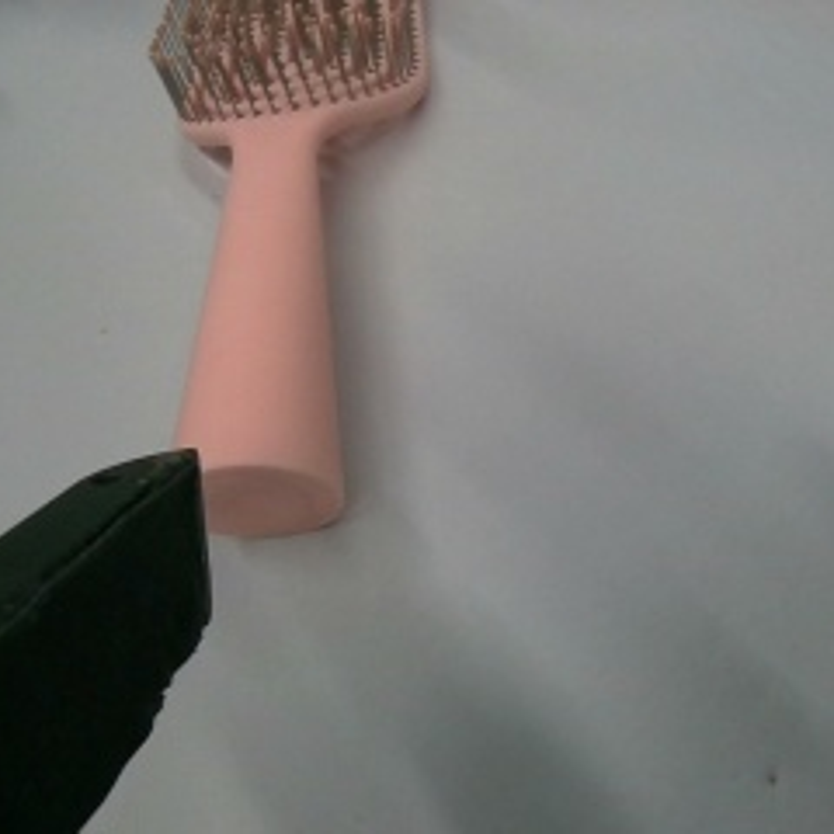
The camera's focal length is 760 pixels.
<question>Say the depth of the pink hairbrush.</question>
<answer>roughly 203 mm</answer>
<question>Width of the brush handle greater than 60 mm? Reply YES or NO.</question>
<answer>NO</answer>
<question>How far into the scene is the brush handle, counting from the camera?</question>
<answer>roughly 124 mm</answer>
